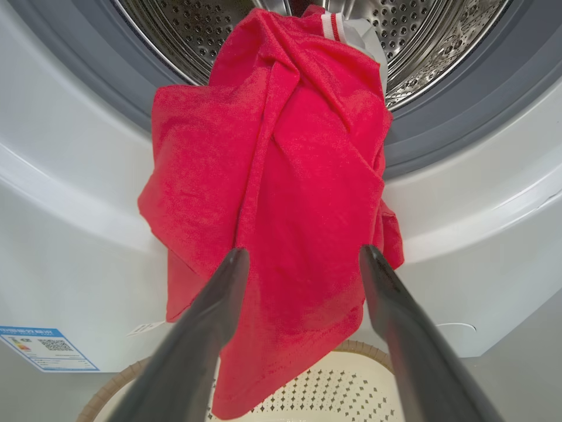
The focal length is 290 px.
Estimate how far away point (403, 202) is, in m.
0.207
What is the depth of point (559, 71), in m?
0.149
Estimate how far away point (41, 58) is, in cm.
12.7
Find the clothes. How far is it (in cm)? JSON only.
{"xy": [289, 176], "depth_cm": 15.5}
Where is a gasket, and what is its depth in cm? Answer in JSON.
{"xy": [465, 117], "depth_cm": 16.8}
